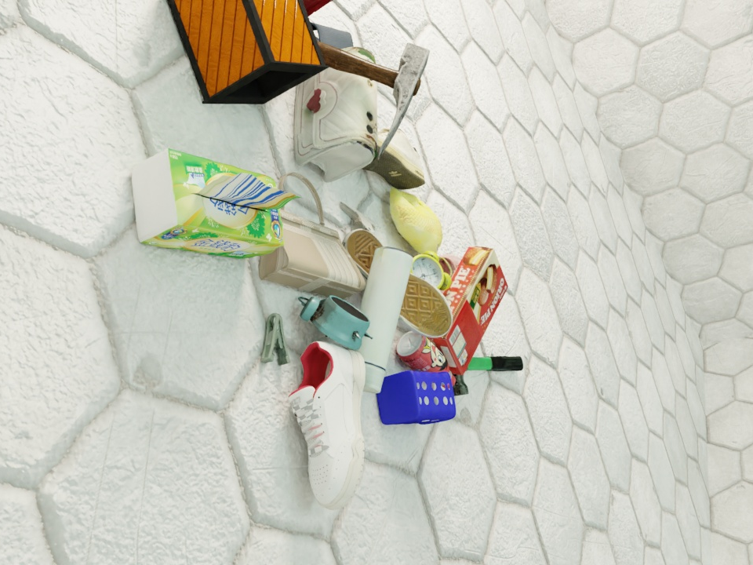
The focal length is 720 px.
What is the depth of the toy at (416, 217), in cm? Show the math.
Edges: (389, 193), (439, 246)
True size parallel to the image plane ~ 14.5 cm
Apparent size = sqrt((439 - 389)**2 + (246 - 193)**2) = 73 px
Distance from the camera = focal length * true size / apparent size = 720 * 14.5 / 73 = 143.0 cm
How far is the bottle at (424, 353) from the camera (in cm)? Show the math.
Edges: (398, 340), (446, 370)
True size parallel to the image plane ~ 10.3 cm
Apparent size = sqrt((446 - 398)**2 + (370 - 340)**2) = 57 px
Distance from the camera = focal length * true size / apparent size = 720 * 10.3 / 57 = 130.1 cm
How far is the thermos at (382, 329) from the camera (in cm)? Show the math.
Edges: (397, 248), (364, 390)
True size parallel to the image plane ~ 23.1 cm
Apparent size = sqrt((397 - 364)**2 + (390 - 248)**2) = 146 px
Distance from the camera = focal length * true size / apparent size = 720 * 23.1 / 146 = 113.9 cm
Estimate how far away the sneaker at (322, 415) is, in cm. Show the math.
Edges: (328, 343), (325, 507)
True size parallel to the image plane ~ 23.0 cm
Apparent size = sqrt((328 - 325)**2 + (507 - 343)**2) = 164 px
Distance from the camera = focal length * true size / apparent size = 720 * 23.0 / 164 = 101.0 cm
